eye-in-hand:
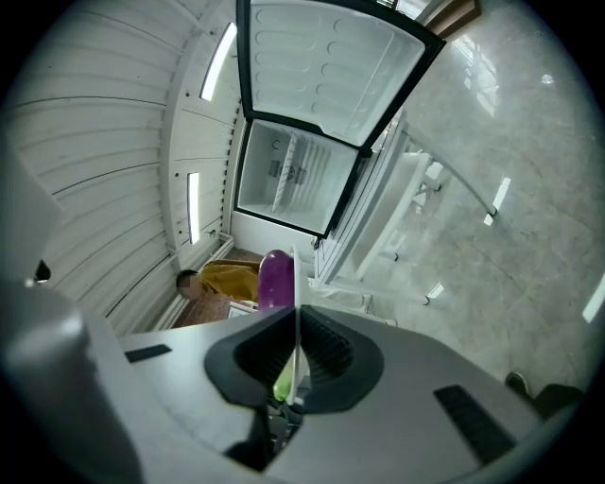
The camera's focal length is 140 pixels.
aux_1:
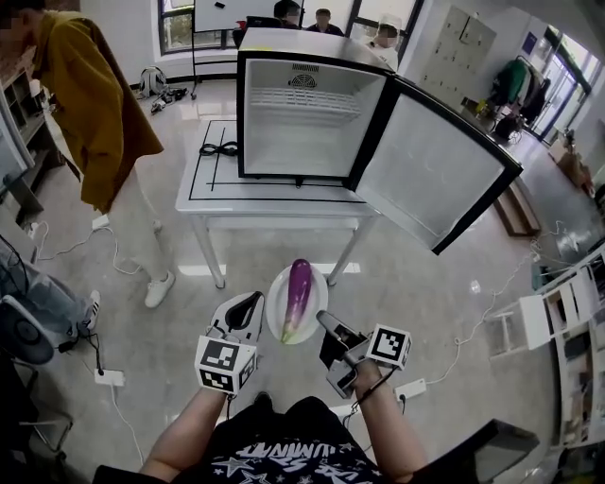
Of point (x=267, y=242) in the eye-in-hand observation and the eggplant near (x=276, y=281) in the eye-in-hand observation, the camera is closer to the eggplant near (x=276, y=281) in the eye-in-hand observation.
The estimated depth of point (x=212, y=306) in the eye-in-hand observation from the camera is 8.3 ft.
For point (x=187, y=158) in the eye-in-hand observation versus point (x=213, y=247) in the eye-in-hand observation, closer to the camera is point (x=187, y=158) in the eye-in-hand observation.
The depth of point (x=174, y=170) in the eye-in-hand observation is 5.1 ft.
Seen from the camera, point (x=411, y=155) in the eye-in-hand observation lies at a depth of 1.6 ft.
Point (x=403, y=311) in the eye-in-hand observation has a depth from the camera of 2.9 ft.
